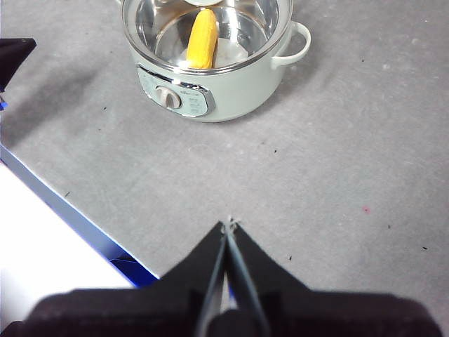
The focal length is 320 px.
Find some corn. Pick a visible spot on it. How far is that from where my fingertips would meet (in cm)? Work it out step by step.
Where the fingertips would meet: at (229, 228), depth ≈ 13.4 cm
Corn: at (203, 38), depth ≈ 49.4 cm
Ahead = object depth − fingertip depth = 49.4 − 13.4 = 36.0 cm
Right of the fingertips ≈ -4.2 cm
Down from the fingertips ≈ -22.6 cm
Distance = √(ahead² + right² + down²) = √(36.0² + (-4.2)² + (-22.6)²) = 42.7 cm
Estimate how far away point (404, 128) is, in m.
0.510
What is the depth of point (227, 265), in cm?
12.2
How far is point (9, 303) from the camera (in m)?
0.427
